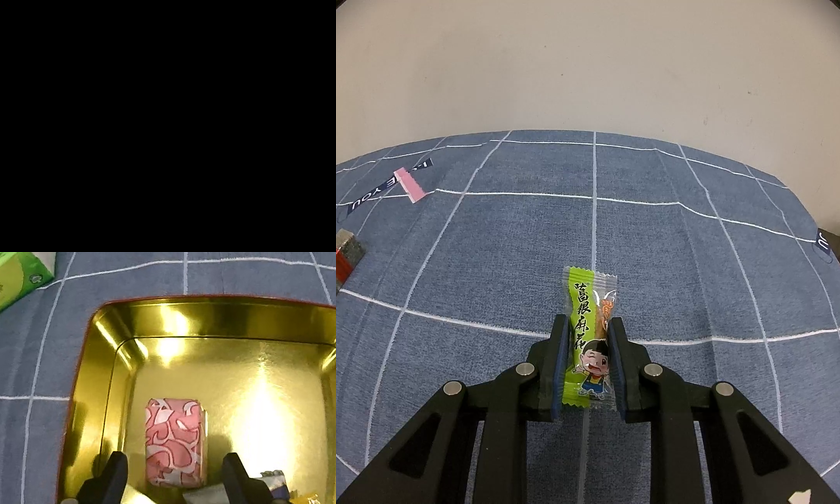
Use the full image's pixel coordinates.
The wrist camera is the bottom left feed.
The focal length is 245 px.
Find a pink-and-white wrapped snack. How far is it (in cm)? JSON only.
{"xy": [175, 442], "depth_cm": 13.0}
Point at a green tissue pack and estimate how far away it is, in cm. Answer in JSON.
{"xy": [2, 280], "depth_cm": 18.9}
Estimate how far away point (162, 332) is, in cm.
16.7
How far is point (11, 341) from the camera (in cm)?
20.8
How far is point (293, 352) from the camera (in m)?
0.158
